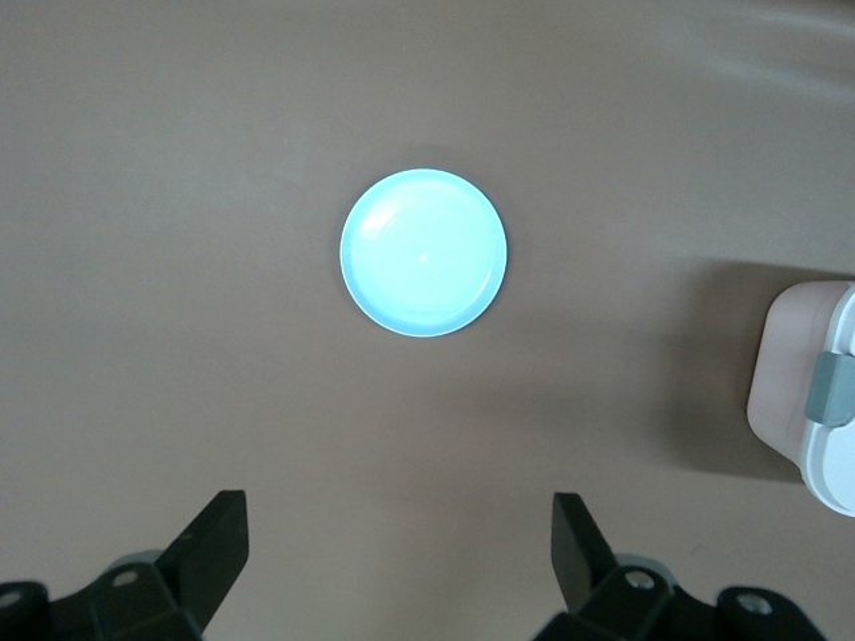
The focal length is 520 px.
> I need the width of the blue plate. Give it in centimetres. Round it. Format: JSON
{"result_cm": 19}
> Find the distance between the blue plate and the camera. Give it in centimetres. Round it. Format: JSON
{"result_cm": 59}
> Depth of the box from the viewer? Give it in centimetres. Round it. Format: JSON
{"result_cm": 51}
